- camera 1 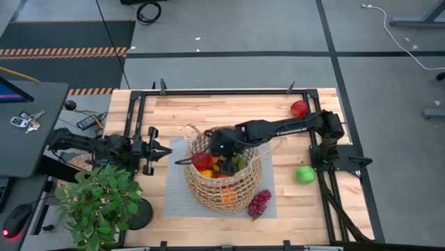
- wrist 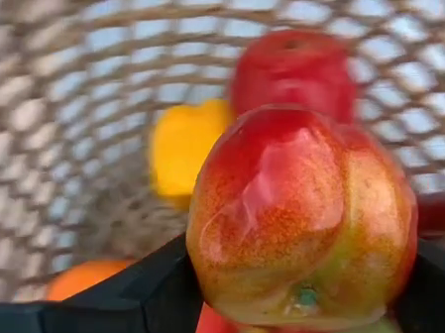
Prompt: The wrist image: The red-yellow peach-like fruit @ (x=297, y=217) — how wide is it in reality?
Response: 0.057 m.

